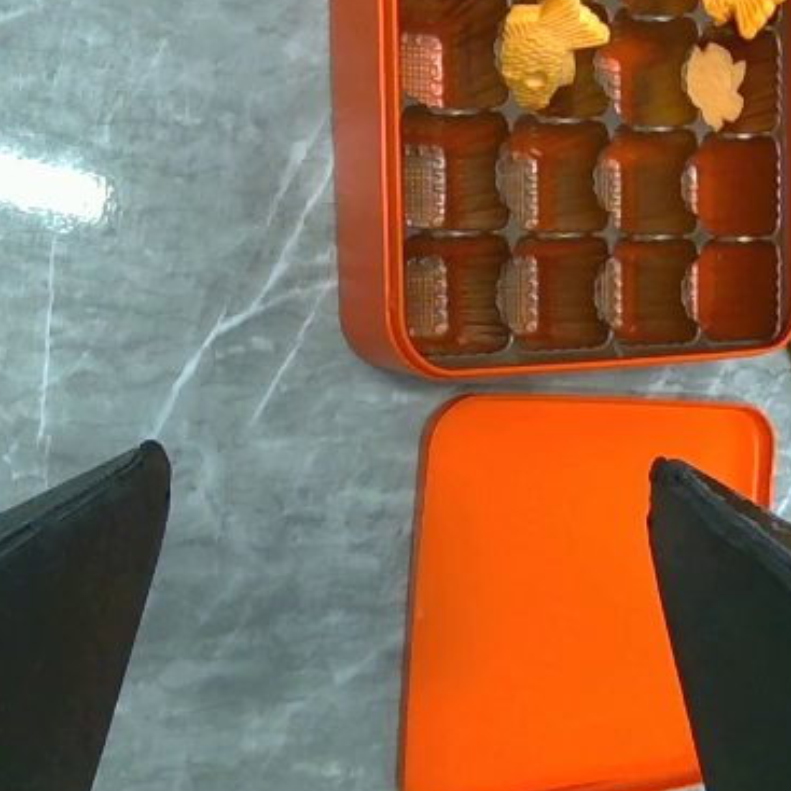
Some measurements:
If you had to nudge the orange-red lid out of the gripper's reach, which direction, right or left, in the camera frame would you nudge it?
right
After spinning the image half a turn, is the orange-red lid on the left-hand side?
yes
